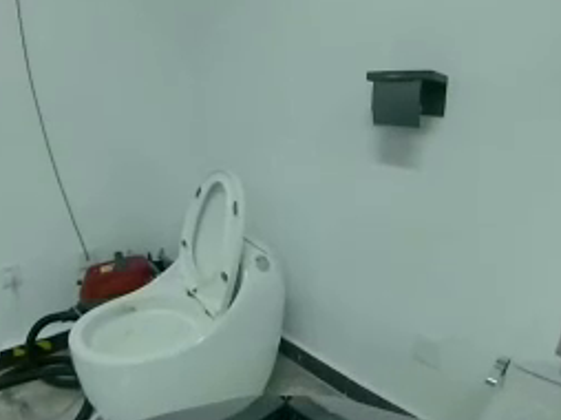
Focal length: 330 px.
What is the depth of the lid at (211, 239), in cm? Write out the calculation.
Actual span ≈ 42.3 cm
Opposite edges: (205, 307), (218, 173)
Span in the image = sqrt((218 - 205)^2 + (307 - 173)^2) = 135 px
Depth = focal length * actual span / span in the image = 330 * 42.3 / 135 = 103.4 cm
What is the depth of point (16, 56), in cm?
100.9
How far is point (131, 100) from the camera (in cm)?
136.3
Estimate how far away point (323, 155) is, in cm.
108.0
